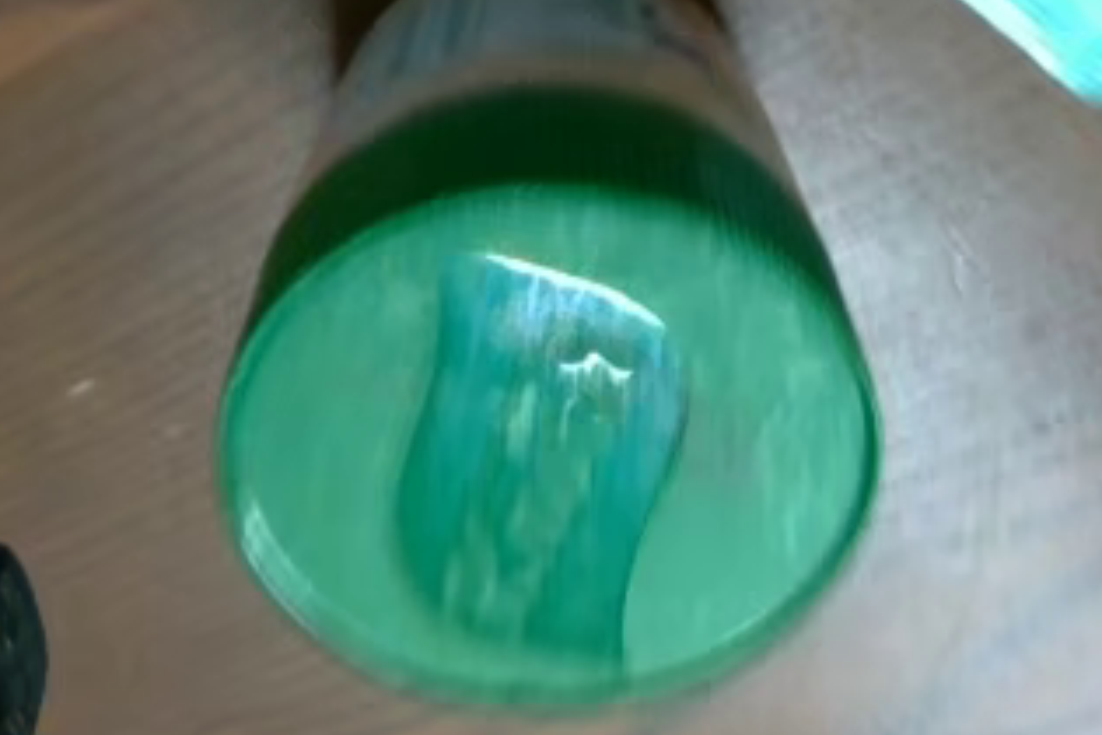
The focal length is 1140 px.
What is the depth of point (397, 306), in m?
0.103
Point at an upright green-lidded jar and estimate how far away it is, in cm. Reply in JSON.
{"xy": [544, 404], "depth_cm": 10.7}
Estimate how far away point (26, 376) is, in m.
0.204
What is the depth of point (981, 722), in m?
0.255
